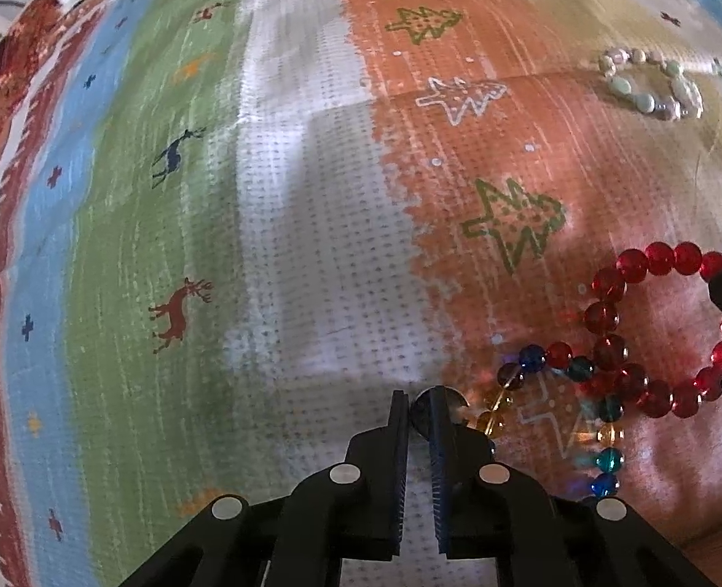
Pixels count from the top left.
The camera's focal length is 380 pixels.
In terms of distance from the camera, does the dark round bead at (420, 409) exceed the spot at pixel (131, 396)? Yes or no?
No
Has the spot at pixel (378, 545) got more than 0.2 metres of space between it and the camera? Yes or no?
No
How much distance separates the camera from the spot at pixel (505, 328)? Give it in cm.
Roughly 12.0 centimetres
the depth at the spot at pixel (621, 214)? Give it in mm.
Roughly 123 millimetres
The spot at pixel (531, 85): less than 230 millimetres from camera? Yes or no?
Yes
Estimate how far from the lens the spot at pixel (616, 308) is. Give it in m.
Roughly 0.114 metres
